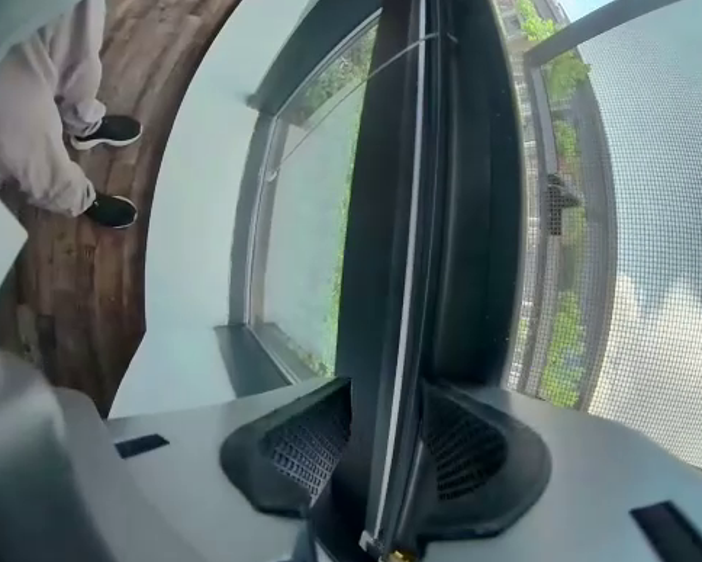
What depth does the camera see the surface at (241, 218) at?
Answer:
Approx. 77.0 cm.
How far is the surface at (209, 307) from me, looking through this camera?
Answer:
Approx. 74.4 cm.
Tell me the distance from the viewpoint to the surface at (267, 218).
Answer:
Approx. 76.5 cm.
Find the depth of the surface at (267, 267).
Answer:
Approx. 74.4 cm.
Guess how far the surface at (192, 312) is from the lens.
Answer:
Approx. 71.3 cm.
